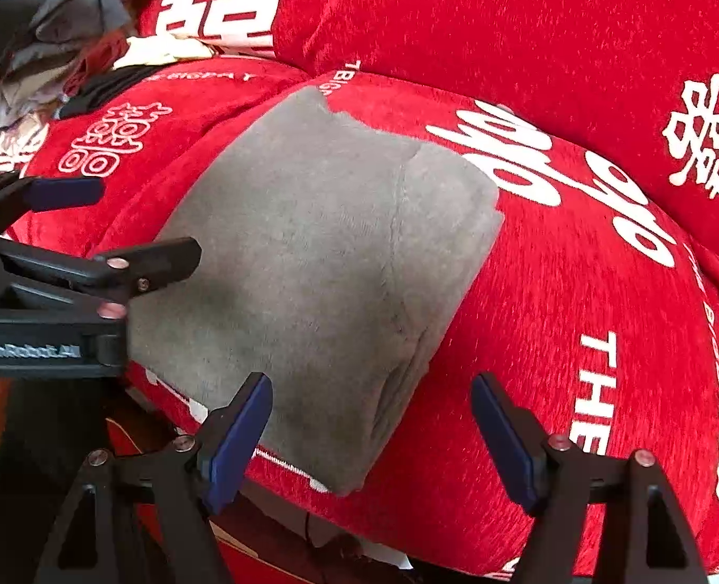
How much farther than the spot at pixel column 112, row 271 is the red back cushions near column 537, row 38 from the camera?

195mm

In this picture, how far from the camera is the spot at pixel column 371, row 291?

172mm

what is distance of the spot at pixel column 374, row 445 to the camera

169mm

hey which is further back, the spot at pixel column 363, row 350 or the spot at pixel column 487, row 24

the spot at pixel column 487, row 24

